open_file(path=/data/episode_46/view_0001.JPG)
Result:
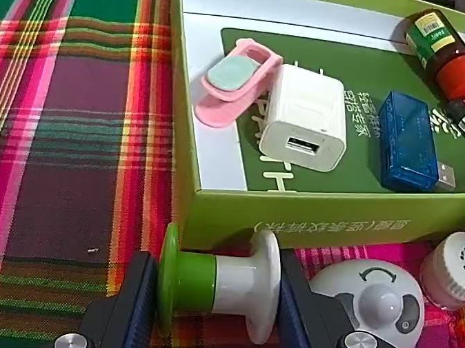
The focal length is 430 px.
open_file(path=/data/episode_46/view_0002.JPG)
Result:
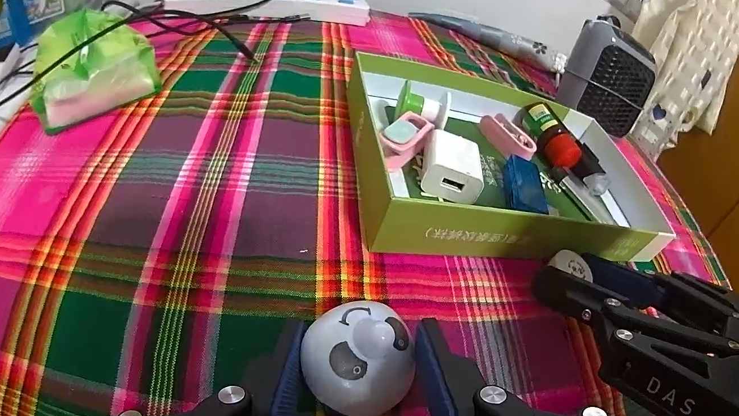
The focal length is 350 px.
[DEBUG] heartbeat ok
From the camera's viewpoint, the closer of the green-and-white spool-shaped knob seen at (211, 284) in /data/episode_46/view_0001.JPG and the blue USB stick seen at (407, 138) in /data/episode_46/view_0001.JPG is the green-and-white spool-shaped knob.
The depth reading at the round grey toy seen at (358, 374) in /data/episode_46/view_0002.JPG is 4 inches.
